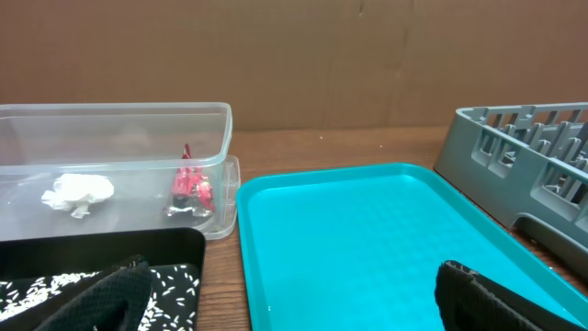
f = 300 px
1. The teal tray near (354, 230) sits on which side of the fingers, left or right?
The answer is right.
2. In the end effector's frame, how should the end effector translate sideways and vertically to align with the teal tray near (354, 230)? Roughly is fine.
It's 7 centimetres right and 16 centimetres down in the gripper's frame.
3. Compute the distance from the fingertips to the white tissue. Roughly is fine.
The white tissue is 28 centimetres away.
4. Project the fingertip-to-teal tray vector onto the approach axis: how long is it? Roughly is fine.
About 22 centimetres.
